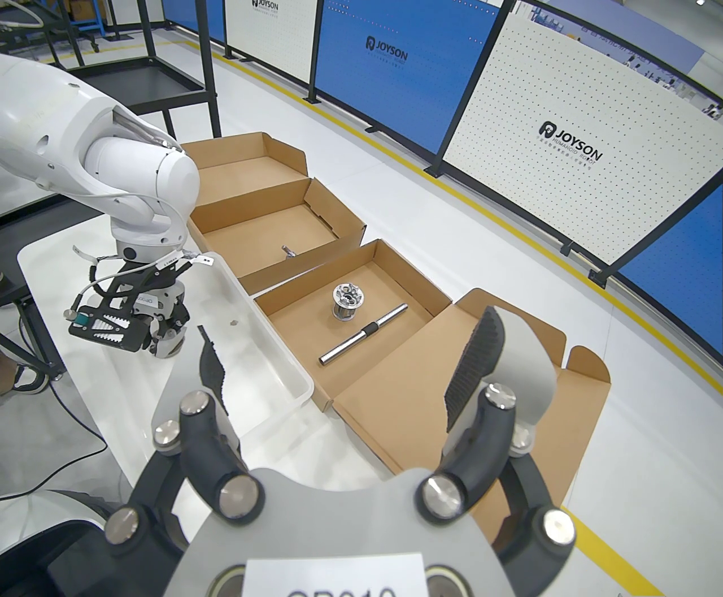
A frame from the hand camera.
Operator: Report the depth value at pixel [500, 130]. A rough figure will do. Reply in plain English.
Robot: From where the picture was taken, pixel [500, 130] is about 165 centimeters away.
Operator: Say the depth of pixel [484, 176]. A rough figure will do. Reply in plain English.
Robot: Seen from the camera, pixel [484, 176] lies at a depth of 182 centimeters.
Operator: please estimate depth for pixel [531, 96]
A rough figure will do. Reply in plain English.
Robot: The estimated depth of pixel [531, 96] from the camera is 148 centimeters.
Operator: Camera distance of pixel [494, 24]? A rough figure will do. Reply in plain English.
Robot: The photo places pixel [494, 24] at a depth of 142 centimeters.
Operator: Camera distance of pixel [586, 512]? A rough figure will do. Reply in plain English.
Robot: From where the picture was taken, pixel [586, 512] is about 81 centimeters away.
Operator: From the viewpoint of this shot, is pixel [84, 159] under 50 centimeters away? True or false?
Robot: true
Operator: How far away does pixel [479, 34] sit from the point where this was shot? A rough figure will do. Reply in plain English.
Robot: Judging by eye, pixel [479, 34] is 148 centimeters from the camera.
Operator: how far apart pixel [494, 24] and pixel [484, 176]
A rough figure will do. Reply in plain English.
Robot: The vector from pixel [494, 24] to pixel [484, 176] has a length of 83 centimeters.
